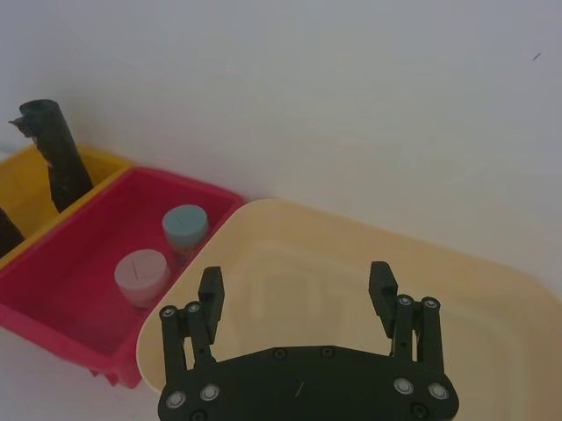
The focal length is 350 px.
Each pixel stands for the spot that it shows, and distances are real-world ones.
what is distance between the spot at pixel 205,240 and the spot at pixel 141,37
Roughly 0.229m.
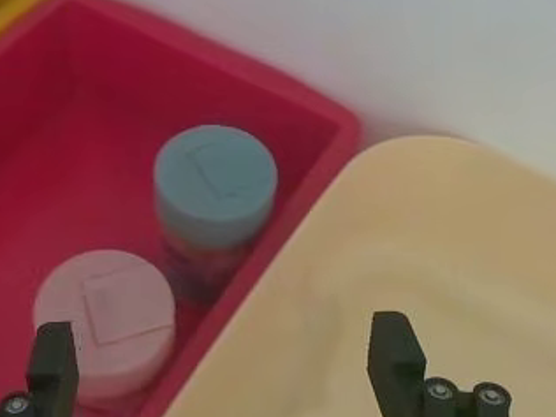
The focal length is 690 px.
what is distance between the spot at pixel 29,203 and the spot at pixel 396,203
Roughly 0.187m.
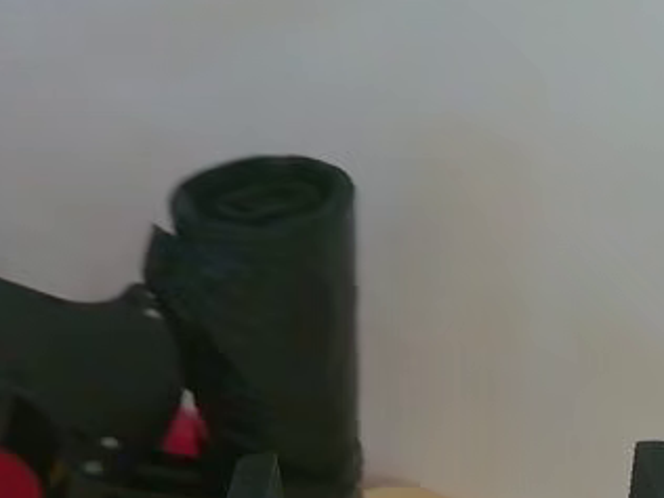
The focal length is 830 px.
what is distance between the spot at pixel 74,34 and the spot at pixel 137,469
Roughly 0.231m.
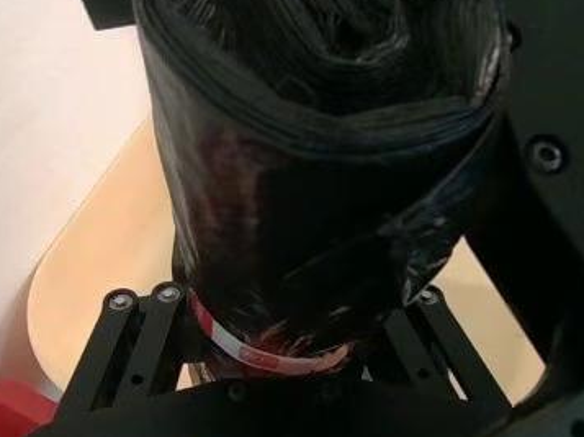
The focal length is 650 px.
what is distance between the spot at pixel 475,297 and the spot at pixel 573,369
Roughly 0.346m.
